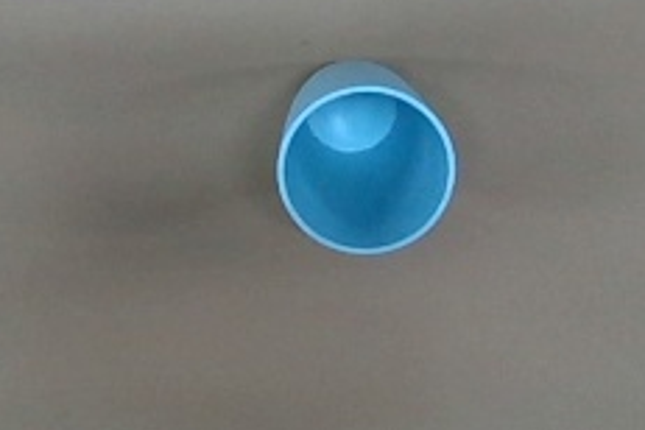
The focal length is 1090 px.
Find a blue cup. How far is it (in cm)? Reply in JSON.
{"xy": [367, 160], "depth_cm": 57.1}
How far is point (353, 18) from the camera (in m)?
0.566
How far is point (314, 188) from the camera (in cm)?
55.4
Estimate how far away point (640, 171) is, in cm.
59.3
